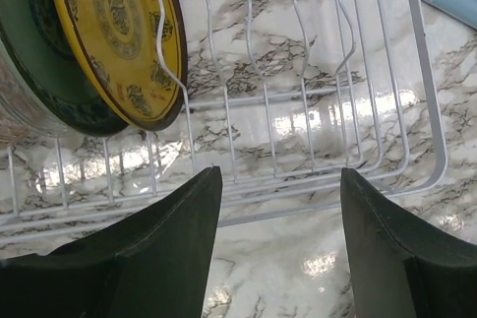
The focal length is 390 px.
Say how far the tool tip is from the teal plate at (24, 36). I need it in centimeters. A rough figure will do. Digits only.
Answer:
15
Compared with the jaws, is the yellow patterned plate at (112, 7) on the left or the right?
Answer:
left
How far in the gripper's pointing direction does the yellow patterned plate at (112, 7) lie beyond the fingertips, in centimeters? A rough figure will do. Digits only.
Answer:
12
